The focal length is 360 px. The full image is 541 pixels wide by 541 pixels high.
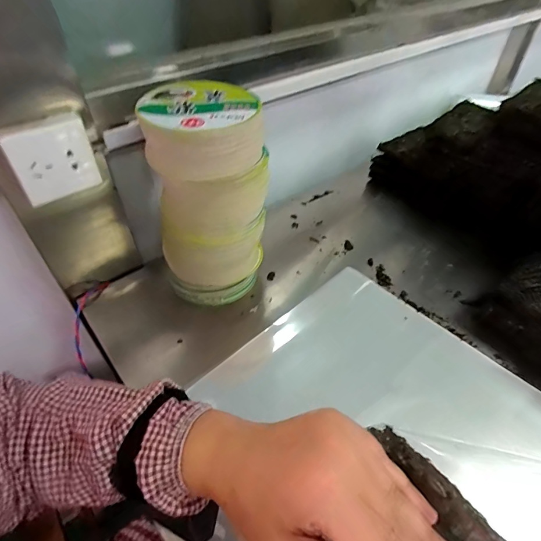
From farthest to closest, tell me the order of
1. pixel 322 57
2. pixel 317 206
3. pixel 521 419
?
pixel 317 206 > pixel 322 57 > pixel 521 419

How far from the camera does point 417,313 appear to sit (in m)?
0.533

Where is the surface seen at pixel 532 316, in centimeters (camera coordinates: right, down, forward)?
(33.2, 5.9, 45.9)

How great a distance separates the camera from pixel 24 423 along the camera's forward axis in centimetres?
28.1

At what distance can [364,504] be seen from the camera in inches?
7.08

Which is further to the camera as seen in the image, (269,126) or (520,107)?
(269,126)

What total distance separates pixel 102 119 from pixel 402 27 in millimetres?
672

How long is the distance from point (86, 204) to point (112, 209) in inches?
1.72

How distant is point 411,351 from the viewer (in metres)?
0.521

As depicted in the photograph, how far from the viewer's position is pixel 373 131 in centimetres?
94.4

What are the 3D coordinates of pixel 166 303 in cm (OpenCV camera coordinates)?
(-19.5, 6.1, 67.7)

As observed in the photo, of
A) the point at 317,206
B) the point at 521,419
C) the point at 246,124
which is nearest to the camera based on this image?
the point at 246,124

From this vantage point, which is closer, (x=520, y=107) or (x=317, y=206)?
(x=520, y=107)

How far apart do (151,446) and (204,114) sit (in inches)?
13.29

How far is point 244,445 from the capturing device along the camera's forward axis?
0.229 meters

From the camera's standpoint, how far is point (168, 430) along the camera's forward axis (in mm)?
249

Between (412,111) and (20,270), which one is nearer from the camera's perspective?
(20,270)

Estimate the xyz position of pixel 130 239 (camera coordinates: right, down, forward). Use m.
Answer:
(-0.288, -0.063, 0.743)

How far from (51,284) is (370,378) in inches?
19.39

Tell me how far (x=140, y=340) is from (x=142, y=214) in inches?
9.41

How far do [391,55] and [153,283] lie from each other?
0.704 meters

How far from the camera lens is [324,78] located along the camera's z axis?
71.0 cm

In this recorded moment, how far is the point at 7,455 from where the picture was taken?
0.267 meters
